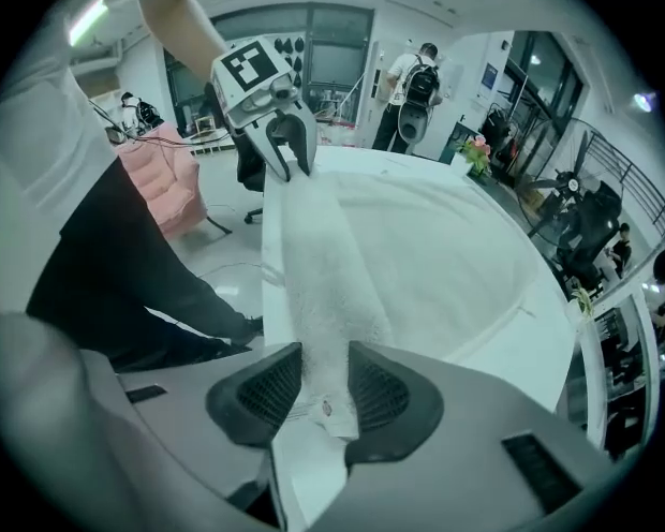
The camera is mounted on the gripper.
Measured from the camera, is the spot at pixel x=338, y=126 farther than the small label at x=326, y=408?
yes
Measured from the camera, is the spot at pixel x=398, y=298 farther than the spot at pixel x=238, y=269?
no
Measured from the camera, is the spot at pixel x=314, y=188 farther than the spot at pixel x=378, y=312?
yes
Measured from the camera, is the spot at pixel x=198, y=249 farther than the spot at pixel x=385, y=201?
yes
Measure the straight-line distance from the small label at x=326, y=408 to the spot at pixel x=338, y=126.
288.9cm
